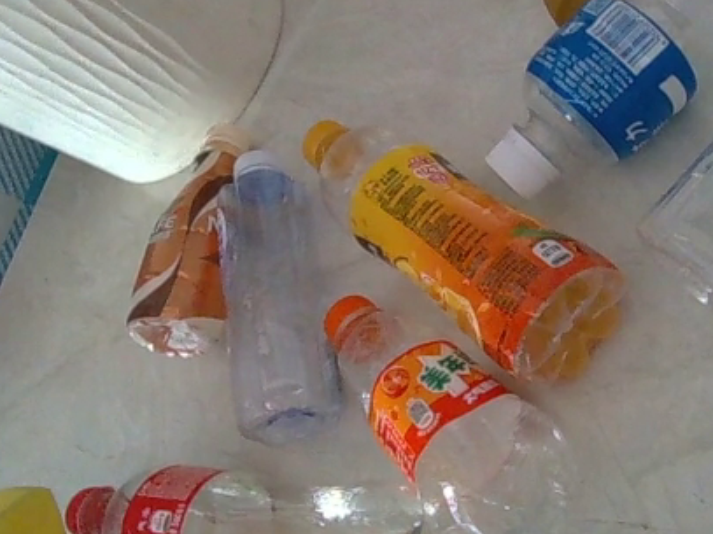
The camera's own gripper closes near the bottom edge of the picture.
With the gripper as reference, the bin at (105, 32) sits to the left.
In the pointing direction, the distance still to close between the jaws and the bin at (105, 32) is thirty-eight centimetres.
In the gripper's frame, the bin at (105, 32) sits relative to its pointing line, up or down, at one centimetre up.
